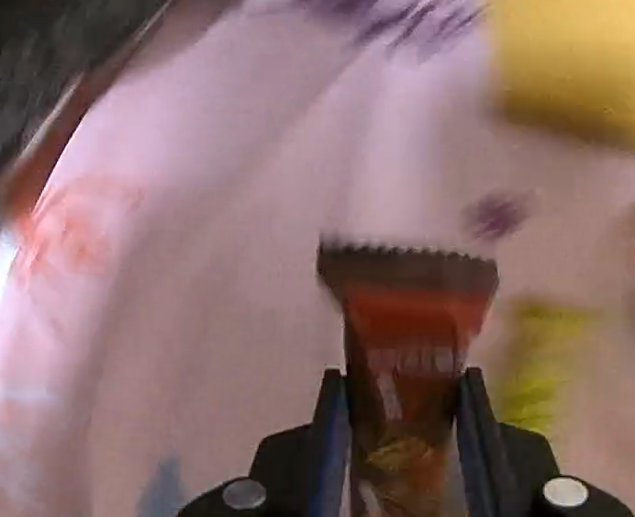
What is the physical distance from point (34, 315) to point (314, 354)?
161mm

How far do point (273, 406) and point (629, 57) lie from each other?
0.20 m

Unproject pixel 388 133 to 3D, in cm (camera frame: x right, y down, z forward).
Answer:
(3.7, -6.6, 29.4)

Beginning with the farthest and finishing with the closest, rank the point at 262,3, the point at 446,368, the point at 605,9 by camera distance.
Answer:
the point at 262,3 > the point at 605,9 > the point at 446,368

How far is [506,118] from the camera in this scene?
0.900 ft

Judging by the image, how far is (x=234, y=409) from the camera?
9.01 inches

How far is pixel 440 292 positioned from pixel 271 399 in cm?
14.2

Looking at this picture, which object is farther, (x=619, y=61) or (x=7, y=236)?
(x=7, y=236)

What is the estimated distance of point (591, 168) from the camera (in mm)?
246

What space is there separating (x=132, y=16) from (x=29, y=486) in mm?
289

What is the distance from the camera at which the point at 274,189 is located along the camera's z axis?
0.959 feet

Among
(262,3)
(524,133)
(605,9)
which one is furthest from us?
(262,3)

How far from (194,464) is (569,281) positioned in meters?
0.17

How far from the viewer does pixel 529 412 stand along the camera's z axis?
6.94 inches

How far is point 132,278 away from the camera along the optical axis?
0.29 m

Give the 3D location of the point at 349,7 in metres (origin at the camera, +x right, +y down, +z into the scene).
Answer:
(0.018, -0.180, 0.380)

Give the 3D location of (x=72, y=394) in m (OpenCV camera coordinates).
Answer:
(-0.121, 0.065, 0.254)

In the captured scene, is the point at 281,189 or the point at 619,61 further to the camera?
the point at 281,189

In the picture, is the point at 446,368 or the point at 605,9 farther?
the point at 605,9

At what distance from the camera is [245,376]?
9.31 inches

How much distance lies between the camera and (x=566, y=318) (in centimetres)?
20.8

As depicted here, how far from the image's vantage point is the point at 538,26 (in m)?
0.21

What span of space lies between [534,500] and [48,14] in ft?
1.23
